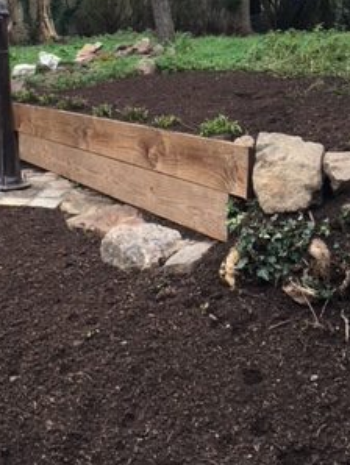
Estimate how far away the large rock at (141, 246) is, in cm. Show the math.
Edge pixels: (100, 244), (181, 244)
Real size ~ 31.2 cm
Size in the image = 181 - 100 = 81 px
Focal length ~ 680 px
Distance = focal length * real size / size in the image = 680 * 31.2 / 81 = 261.9 cm
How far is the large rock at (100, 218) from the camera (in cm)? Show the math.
Edge pixels: (66, 222), (143, 220)
Real size ~ 35.2 cm
Size in the image = sqrt((143 - 66)**2 + (222 - 220)**2) = 77 px
Distance = focal length * real size / size in the image = 680 * 35.2 / 77 = 310.9 cm
